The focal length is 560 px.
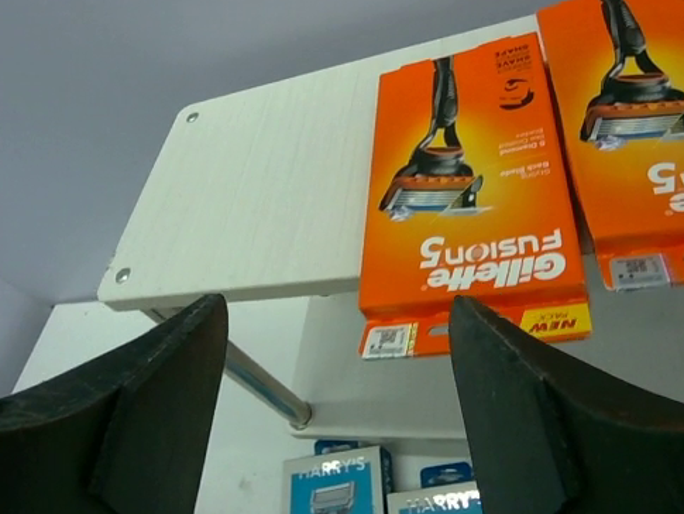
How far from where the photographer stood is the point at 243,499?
642 mm

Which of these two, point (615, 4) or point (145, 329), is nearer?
point (615, 4)

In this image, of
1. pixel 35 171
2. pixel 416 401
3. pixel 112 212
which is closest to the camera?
pixel 416 401

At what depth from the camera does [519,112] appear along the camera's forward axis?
29.0 cm

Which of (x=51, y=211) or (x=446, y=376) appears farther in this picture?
(x=51, y=211)

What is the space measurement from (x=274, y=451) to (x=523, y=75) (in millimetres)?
515

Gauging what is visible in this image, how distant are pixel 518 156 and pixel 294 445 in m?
0.485

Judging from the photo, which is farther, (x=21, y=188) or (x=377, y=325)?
(x=21, y=188)

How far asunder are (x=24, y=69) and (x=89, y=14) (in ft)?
0.378

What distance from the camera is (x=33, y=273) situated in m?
0.902

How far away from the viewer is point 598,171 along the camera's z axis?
25.0 centimetres

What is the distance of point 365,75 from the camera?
40.4cm

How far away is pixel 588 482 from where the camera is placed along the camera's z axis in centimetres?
6.3

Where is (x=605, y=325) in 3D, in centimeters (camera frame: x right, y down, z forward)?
(24.7, 6.3, 52.2)

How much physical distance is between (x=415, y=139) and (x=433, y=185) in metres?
0.038

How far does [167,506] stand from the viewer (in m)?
0.101

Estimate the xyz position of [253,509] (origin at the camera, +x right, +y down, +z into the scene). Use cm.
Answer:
(-9.9, 27.9, 63.0)

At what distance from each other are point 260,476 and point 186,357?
1.928 ft

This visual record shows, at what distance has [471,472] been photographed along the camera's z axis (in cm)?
54.1

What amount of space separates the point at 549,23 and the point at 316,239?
187 mm

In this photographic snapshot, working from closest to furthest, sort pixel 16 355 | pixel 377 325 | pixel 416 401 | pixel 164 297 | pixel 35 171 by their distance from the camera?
1. pixel 377 325
2. pixel 164 297
3. pixel 416 401
4. pixel 35 171
5. pixel 16 355

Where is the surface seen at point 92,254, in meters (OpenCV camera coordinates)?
(-0.369, -0.004, 0.816)

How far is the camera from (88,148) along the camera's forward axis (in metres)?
0.610
